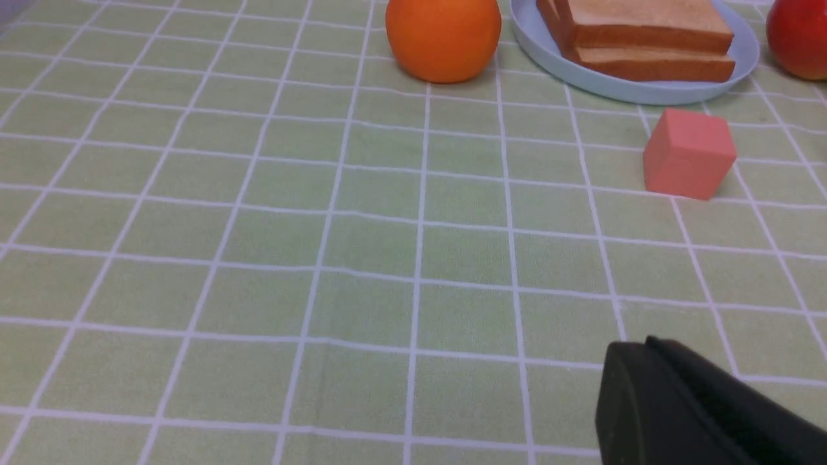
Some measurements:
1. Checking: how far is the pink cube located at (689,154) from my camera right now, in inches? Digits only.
12.5
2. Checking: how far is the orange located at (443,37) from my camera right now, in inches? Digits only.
14.3
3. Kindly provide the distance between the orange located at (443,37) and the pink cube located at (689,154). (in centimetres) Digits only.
16.0
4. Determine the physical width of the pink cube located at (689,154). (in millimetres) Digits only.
48
